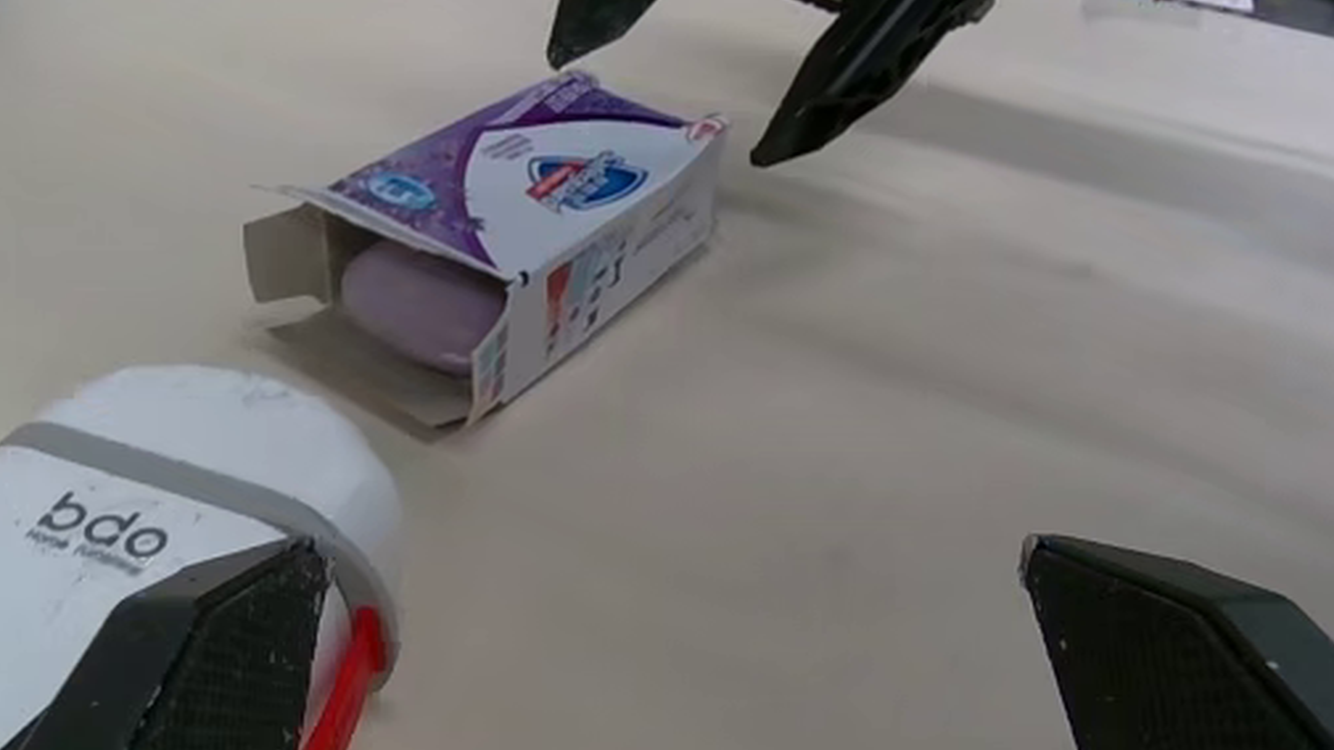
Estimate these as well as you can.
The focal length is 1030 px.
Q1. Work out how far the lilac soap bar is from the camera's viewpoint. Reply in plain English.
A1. Depth: 0.224 meters.

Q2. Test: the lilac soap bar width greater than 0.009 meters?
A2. Yes.

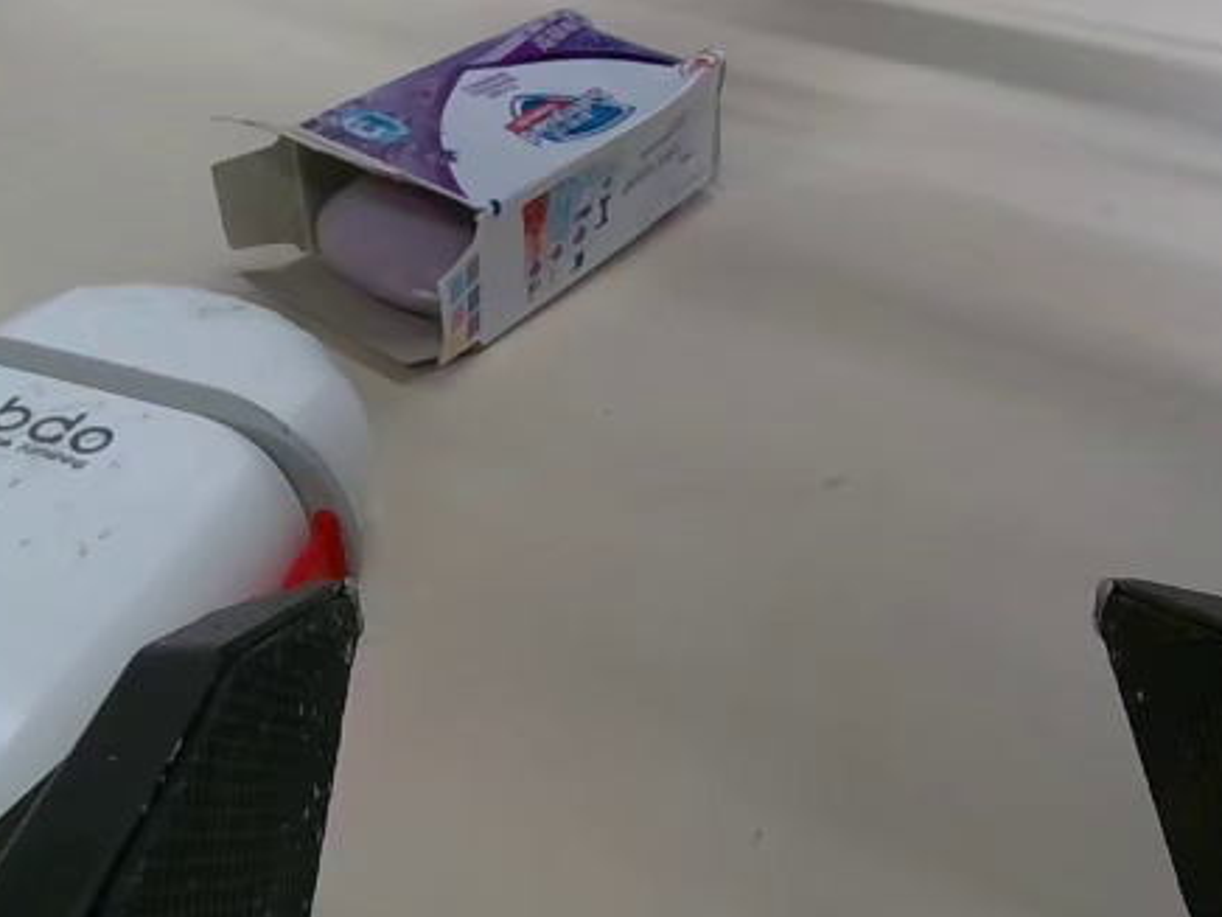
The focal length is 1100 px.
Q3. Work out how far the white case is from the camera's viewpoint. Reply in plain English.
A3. Depth: 0.147 meters.

